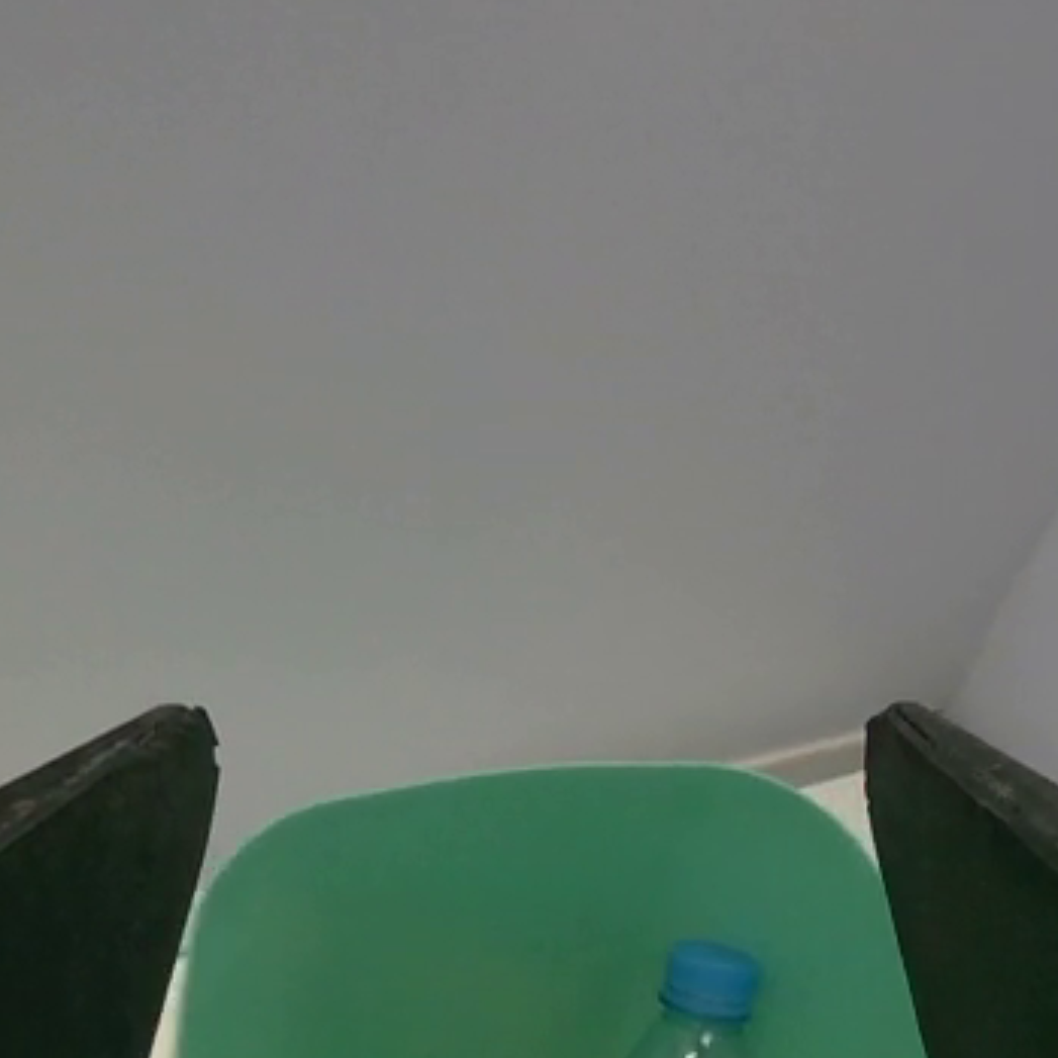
Compared to 10 mm, is the blue cap wider?
=> yes
